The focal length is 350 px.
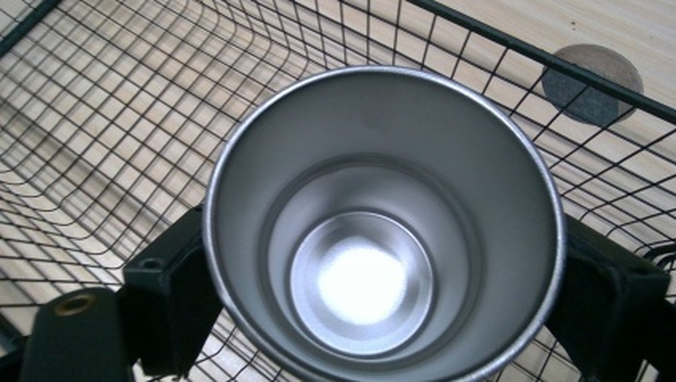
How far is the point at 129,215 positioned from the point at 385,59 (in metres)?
0.160

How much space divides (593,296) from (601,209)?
123 mm

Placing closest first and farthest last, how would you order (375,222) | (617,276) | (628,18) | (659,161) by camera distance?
(617,276)
(375,222)
(659,161)
(628,18)

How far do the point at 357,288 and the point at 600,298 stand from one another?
0.231ft

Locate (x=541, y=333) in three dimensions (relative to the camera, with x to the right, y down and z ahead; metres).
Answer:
(0.087, 0.061, 0.147)

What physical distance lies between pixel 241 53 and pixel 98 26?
99mm

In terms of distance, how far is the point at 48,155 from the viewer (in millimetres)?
192

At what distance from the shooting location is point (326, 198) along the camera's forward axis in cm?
11.0

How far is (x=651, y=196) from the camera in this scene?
0.160m

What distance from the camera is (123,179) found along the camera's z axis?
0.184 metres

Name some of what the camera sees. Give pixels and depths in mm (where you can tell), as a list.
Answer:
- basket wall (120, 96): 200 mm
- grey round disc (581, 101)
- silver metal cup (383, 239): 121 mm

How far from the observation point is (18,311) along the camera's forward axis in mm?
168

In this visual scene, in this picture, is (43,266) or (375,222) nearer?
(375,222)

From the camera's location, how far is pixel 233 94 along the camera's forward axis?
19.4cm

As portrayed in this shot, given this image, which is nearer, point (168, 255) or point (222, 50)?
point (168, 255)

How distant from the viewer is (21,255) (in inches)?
6.88

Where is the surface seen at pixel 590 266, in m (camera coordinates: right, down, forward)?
(0.047, 0.014, 0.064)

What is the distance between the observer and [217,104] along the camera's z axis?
193 millimetres
